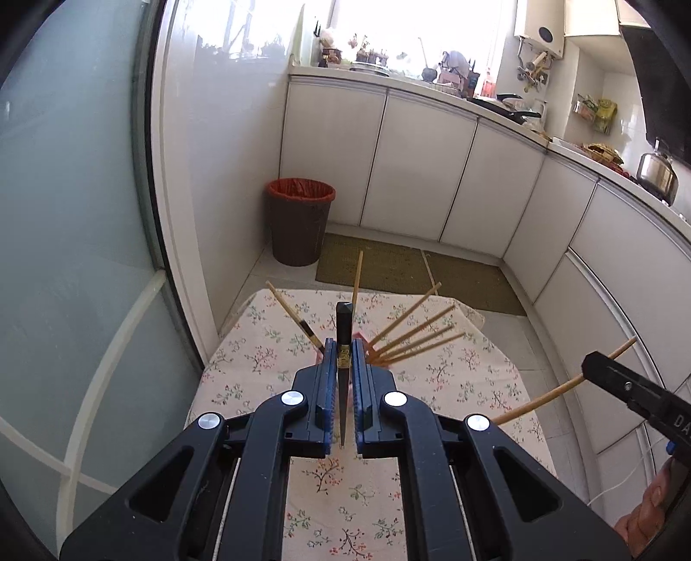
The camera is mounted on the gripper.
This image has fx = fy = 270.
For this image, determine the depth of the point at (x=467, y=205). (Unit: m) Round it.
approximately 1.13 m
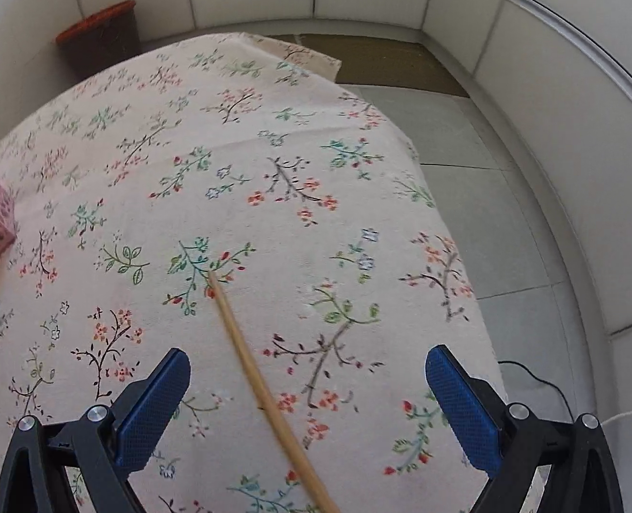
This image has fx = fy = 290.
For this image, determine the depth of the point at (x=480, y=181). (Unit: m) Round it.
approximately 0.57 m
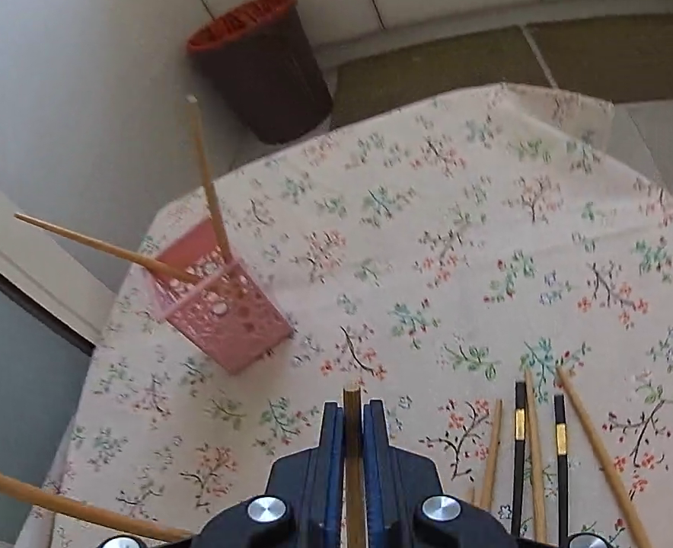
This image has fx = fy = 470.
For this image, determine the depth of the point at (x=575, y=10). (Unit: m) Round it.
approximately 0.95 m
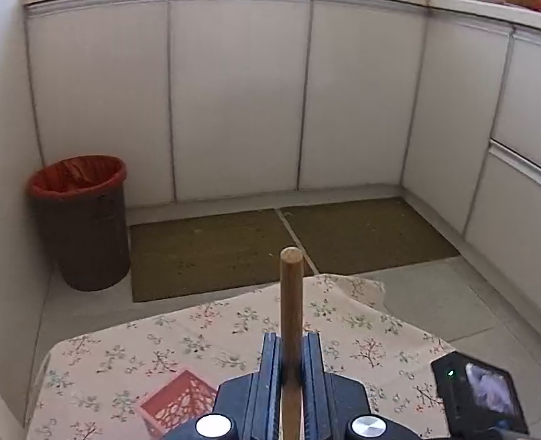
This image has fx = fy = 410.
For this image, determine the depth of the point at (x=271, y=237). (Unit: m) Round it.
approximately 1.29 m
